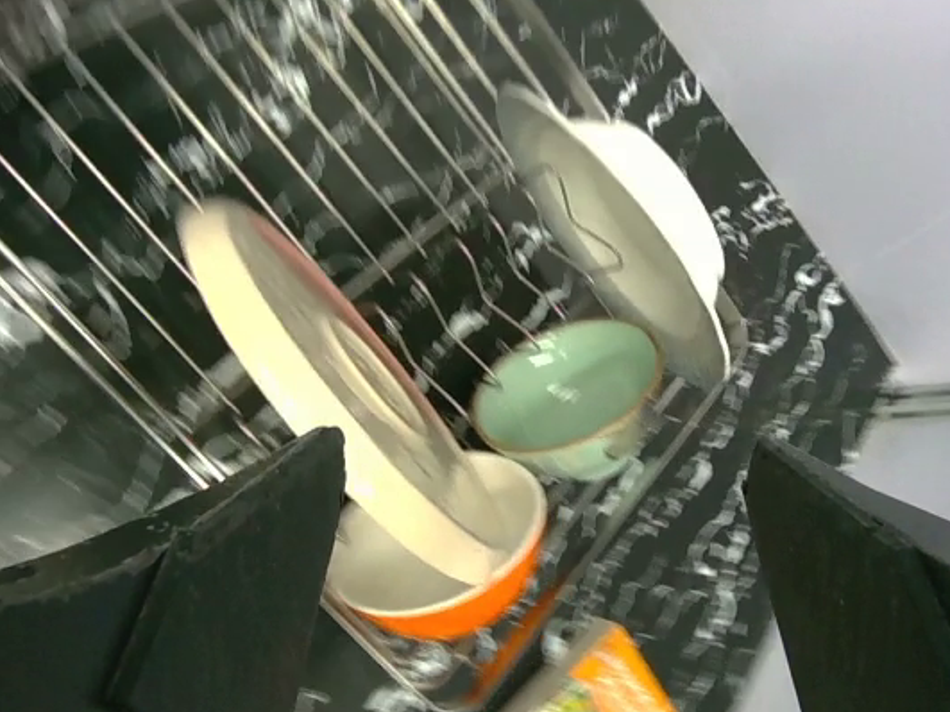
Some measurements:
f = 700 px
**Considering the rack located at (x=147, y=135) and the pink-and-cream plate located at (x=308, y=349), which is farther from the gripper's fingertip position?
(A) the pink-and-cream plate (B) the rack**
(B)

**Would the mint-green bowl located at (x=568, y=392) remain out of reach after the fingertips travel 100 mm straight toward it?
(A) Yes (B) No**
(A)

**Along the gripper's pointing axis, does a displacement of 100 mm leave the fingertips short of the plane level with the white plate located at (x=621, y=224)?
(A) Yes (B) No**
(A)

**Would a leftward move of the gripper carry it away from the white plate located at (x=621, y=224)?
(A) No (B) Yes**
(B)

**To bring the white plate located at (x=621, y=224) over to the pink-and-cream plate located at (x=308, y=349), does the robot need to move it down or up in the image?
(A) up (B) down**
(B)

